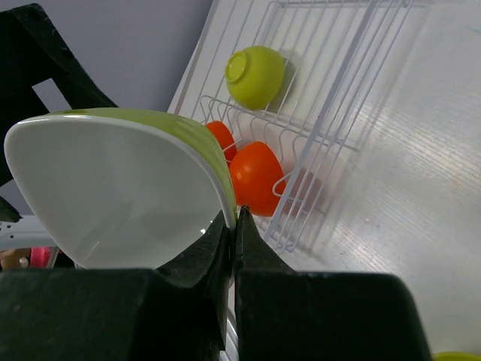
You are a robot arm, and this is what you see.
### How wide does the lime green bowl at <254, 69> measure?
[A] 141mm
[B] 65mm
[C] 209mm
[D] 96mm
[D]

